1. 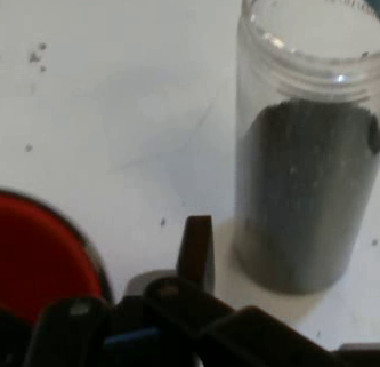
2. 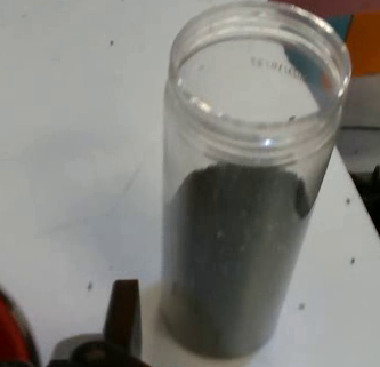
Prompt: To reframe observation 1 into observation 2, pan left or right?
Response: right

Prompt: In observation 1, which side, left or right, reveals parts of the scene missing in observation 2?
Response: left

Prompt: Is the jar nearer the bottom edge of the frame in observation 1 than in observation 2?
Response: no

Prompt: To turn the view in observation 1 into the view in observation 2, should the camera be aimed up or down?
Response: up

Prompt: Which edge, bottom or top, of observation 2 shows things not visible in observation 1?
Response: top

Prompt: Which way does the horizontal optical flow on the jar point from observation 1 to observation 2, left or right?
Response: left

